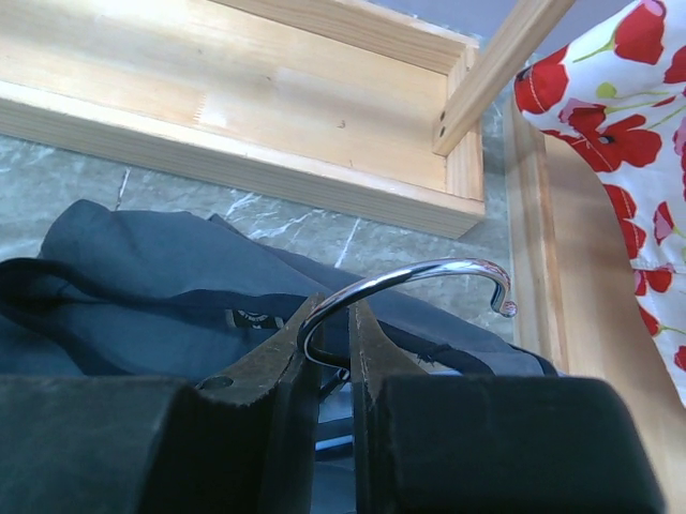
Operator: Compute the depth difference, pixel (366, 216) minus pixel (607, 51). Tell me briefly.
Robot: 18 cm more distance.
Operator: how far pixel (107, 214) from pixel (69, 80)
Tell me briefly.
Robot: About 18 cm, straight-line.
Operator: Check: pixel (227, 277) nearer than 60 cm to camera? Return a boolean.
Robot: True
Operator: Which one is farther, camera-wise: pixel (107, 214) or pixel (112, 55)? Answer in a sentence.
Robot: Pixel (112, 55) lies farther out.
